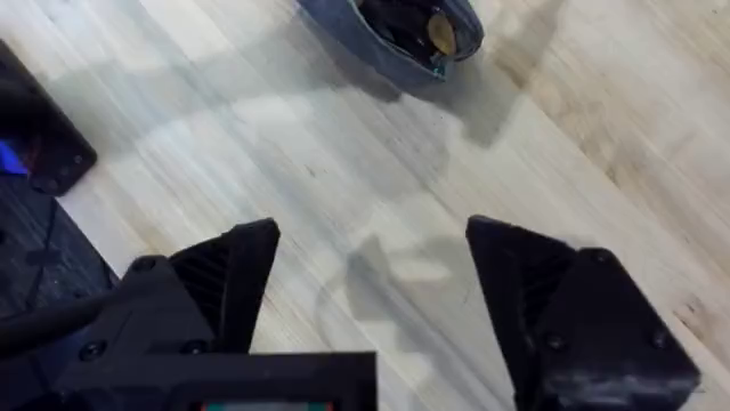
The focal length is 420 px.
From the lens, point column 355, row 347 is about 43 cm away.
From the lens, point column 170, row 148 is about 46 cm away.
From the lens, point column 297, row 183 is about 44 cm away.
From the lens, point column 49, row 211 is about 144 cm away.
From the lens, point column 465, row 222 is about 42 cm away.
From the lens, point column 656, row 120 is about 40 cm away.
